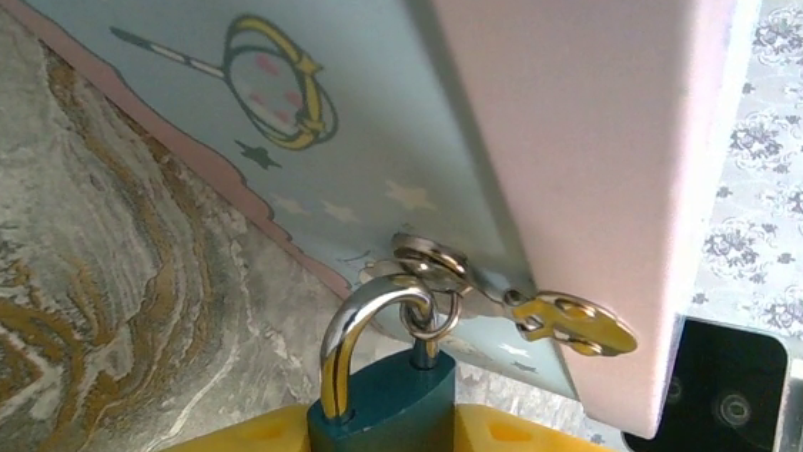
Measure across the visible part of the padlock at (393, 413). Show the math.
Physical span ≈ 2.3 cm
Edges: (308, 413), (452, 413)
Span in pixels = 452 - 308 = 144 px
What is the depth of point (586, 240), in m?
0.061
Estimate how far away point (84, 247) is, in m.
0.081
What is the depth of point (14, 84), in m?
0.069
